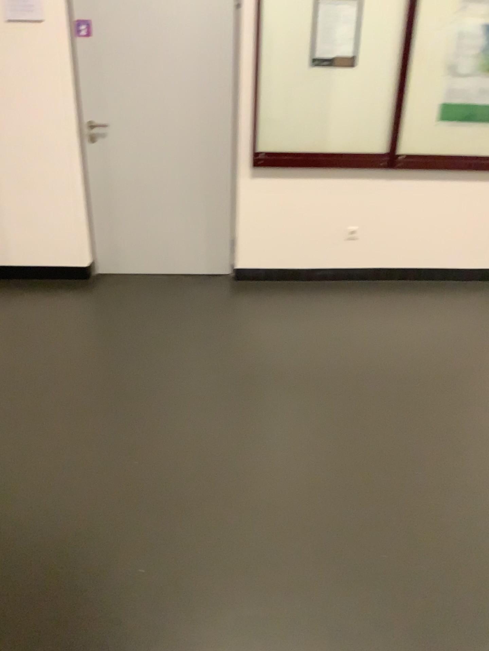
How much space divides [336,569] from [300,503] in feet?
0.95

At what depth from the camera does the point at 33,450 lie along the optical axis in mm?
2133

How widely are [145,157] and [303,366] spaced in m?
1.81

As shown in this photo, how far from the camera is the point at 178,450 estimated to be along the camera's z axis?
2.17 meters

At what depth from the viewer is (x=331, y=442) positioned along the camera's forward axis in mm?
2244

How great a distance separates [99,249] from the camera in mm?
3855

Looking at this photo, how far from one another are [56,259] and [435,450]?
2747mm

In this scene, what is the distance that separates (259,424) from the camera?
234 centimetres

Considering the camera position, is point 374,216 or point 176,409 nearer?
point 176,409

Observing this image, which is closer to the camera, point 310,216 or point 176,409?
point 176,409

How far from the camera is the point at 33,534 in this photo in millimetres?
1761

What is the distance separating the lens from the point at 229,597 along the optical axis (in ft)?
5.15

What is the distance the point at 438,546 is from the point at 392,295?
2.21 meters

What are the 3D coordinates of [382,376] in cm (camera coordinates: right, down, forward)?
(70, 29, 275)

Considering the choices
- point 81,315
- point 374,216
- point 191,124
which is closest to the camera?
point 81,315

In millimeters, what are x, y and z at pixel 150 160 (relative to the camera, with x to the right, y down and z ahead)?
(-621, -1055, 3619)

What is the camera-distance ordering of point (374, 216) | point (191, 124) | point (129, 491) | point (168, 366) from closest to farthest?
point (129, 491) < point (168, 366) < point (191, 124) < point (374, 216)

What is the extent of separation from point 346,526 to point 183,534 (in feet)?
1.79

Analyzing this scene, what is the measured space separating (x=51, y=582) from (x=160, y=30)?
9.99ft

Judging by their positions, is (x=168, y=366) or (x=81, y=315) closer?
(x=168, y=366)

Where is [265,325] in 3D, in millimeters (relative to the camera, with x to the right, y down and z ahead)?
(128, 43, 3246)

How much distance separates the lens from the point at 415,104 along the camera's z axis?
11.4 feet

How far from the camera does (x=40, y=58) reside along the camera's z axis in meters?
3.23
